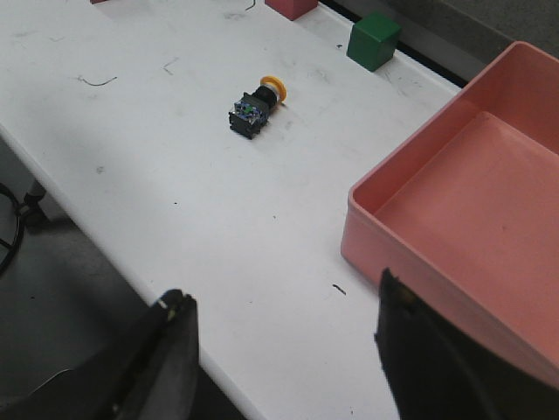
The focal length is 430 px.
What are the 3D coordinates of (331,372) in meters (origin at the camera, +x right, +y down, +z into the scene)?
(0.048, 0.152, 0.381)

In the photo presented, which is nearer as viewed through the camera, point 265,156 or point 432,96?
point 265,156

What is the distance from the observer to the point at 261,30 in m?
0.633

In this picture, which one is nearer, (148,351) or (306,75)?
(148,351)

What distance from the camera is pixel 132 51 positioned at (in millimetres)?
587

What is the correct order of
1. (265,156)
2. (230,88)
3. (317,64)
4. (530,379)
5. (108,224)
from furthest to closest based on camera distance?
1. (317,64)
2. (230,88)
3. (265,156)
4. (108,224)
5. (530,379)

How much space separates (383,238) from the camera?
1.163ft

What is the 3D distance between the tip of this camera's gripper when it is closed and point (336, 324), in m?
0.304

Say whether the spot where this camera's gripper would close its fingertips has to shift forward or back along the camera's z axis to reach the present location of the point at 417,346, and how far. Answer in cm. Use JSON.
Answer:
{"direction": "back", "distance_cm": 3.0}

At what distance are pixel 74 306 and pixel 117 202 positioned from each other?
2.561 feet

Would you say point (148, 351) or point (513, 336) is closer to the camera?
point (148, 351)

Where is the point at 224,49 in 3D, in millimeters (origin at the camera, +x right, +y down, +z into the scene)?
(-74, -210, 604)

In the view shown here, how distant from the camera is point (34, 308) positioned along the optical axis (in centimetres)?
109.7

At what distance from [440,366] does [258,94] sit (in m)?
0.478

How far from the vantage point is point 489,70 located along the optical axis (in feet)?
1.513

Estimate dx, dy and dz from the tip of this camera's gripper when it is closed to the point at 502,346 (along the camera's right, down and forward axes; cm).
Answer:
(16.8, 7.9, 21.3)

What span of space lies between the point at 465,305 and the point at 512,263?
150 millimetres

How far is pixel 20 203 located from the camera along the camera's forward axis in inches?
48.82

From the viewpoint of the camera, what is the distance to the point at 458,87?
584 mm

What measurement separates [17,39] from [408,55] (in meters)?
0.538

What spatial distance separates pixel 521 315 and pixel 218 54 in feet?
1.569

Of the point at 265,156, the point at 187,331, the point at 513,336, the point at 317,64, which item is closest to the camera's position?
the point at 187,331

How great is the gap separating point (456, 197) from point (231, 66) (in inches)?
13.15

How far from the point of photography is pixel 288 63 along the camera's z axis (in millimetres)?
598

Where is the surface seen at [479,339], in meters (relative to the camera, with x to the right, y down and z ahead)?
(0.163, 0.111, 0.348)

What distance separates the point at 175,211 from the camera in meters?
0.457

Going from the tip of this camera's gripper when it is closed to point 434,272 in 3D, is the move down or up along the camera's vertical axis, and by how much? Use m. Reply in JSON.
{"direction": "down", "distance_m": 0.024}
